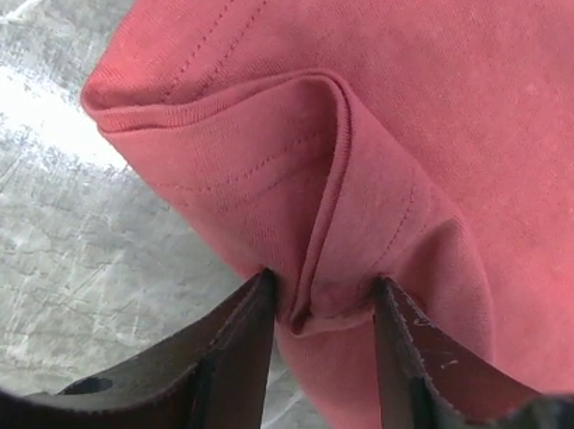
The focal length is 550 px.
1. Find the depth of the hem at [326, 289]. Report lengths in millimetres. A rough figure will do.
153mm
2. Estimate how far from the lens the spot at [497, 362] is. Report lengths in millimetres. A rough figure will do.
178mm
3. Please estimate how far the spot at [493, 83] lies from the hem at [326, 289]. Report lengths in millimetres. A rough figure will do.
72mm
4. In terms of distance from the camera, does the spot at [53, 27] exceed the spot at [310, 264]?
no
